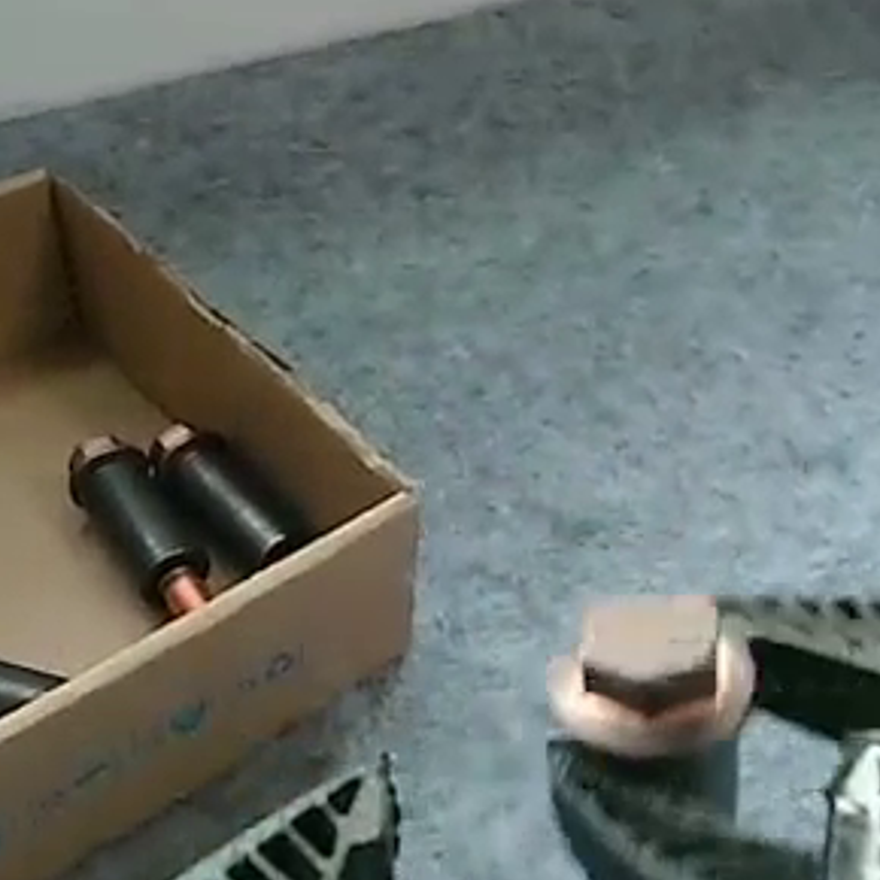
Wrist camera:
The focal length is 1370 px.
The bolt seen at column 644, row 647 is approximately 1.4 cm in width.
